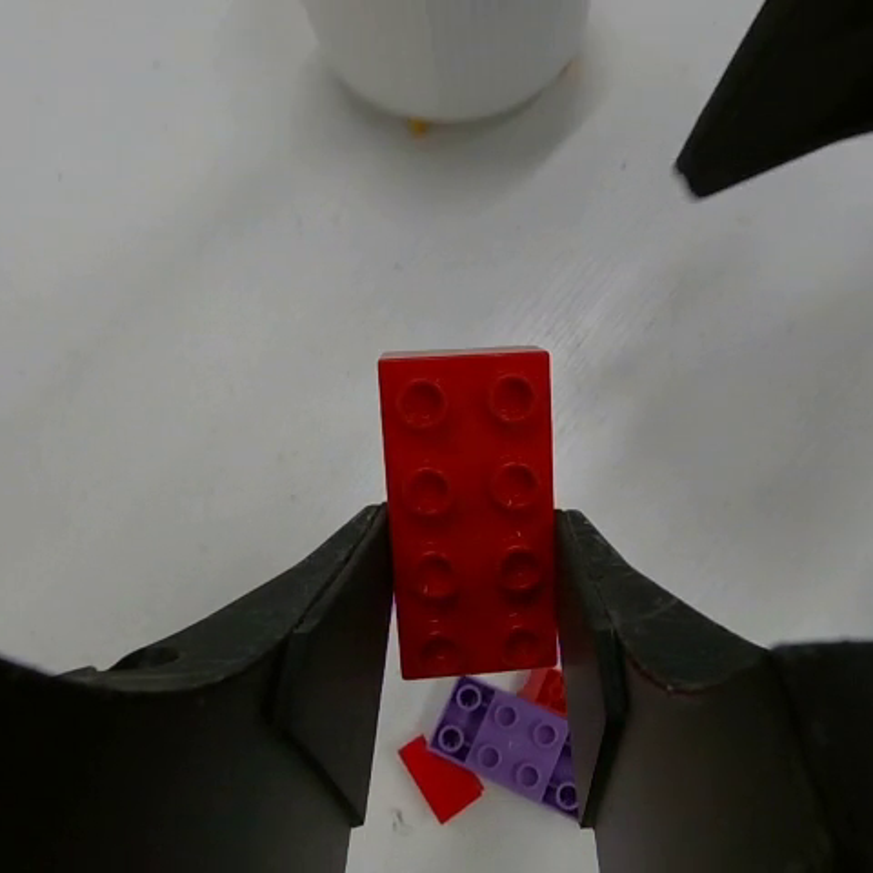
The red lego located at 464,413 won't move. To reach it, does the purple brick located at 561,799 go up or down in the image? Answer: up
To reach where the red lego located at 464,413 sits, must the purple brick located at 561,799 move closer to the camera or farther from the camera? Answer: closer
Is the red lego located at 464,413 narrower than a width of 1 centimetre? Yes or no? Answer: No.
